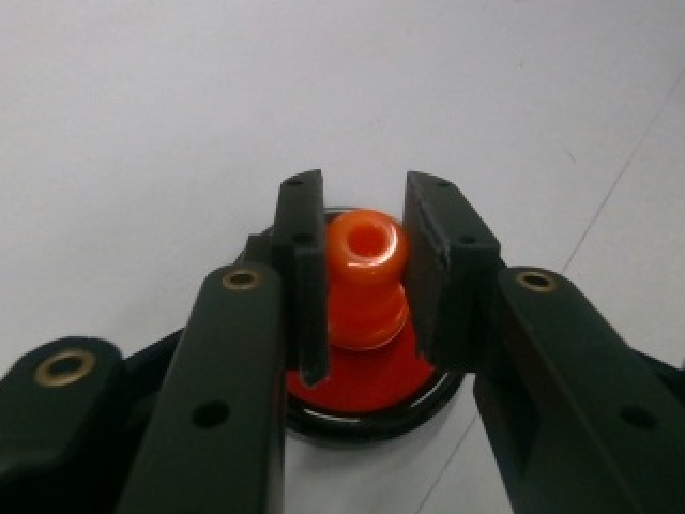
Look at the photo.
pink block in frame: False.
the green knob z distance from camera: Not in the image.
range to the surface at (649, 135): 19.3 cm.
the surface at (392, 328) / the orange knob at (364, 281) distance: 2.2 cm.
